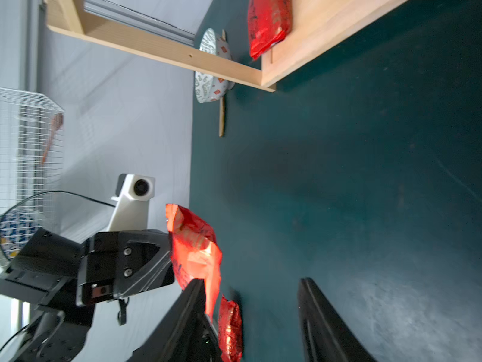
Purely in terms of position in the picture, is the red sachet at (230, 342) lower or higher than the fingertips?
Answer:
The red sachet at (230, 342) is lower in the picture.
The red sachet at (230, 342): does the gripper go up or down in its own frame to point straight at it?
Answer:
Shift down.
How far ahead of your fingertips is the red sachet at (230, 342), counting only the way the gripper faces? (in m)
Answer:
Close to 0.117 metres.
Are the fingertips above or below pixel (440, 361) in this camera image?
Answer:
In the camera image, the fingertips are above pixel (440, 361).
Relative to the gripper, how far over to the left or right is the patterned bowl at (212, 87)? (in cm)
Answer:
5.8 centimetres to the left, more or less.
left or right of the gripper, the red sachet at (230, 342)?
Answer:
Left, that's it.
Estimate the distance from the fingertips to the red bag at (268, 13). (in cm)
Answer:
It measures 25.0 centimetres.
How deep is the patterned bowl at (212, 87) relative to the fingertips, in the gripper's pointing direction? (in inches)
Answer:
Around 12.2 inches forward.
